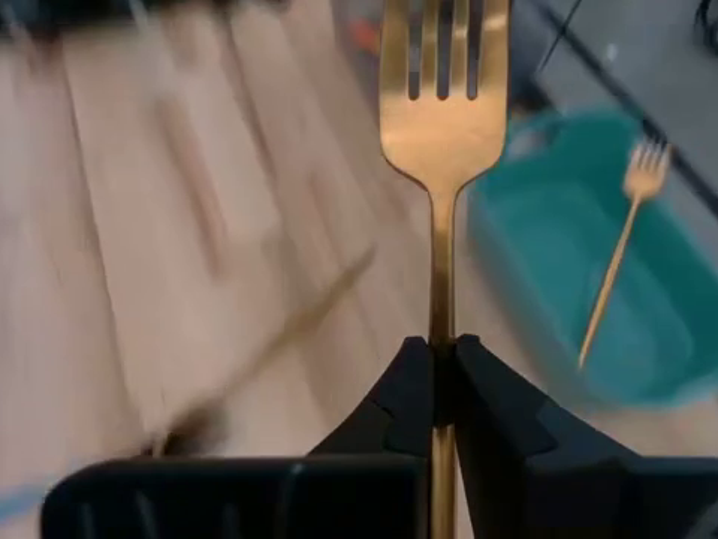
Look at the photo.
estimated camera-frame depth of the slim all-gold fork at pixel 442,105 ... 9.5 cm
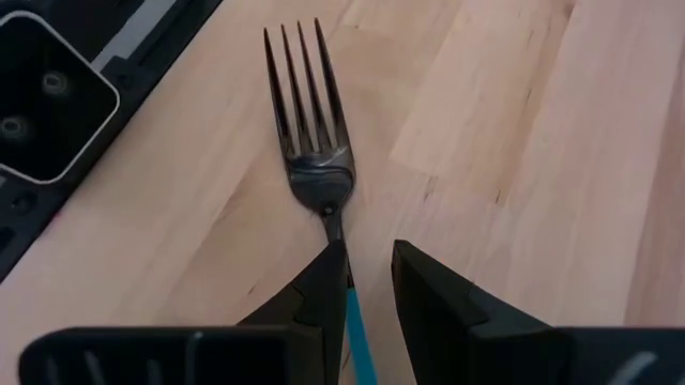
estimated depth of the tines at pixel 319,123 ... 12.2 cm
